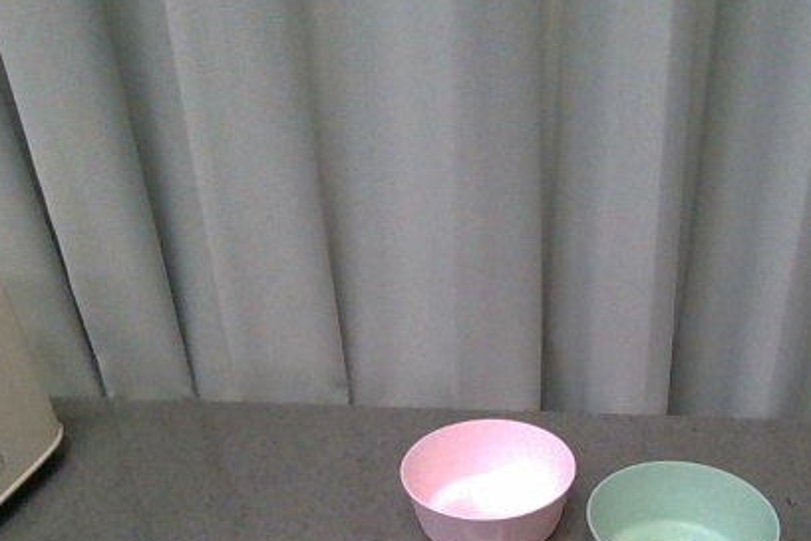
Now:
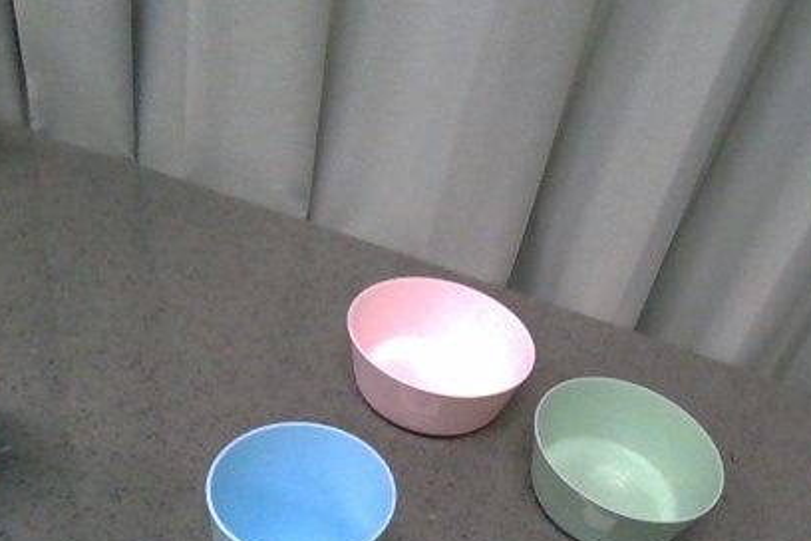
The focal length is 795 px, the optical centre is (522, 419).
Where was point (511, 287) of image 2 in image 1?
[544, 409]
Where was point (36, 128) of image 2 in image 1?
[112, 395]
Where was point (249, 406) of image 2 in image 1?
out of view
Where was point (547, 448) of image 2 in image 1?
out of view
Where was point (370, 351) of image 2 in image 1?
[430, 500]
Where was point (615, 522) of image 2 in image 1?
out of view
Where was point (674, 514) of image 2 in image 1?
out of view
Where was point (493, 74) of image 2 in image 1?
[472, 234]
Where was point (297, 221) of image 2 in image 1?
[342, 407]
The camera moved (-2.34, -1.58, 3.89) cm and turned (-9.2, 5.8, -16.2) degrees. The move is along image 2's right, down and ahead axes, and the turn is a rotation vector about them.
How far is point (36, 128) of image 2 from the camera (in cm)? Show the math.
In image 1: (112, 395)
Lens distortion: small
Without the rotation = (112, 395) rotated by (9.2, -5.8, 16.2) degrees = (35, 124)
Disparity in y = 124 − 128 = -4 px, too small to triangulate
Depth ≈ 62.6 cm
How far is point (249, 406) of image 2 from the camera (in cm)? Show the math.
In image 1: out of view, so can't triangulate
Depth ≈ 46.9 cm
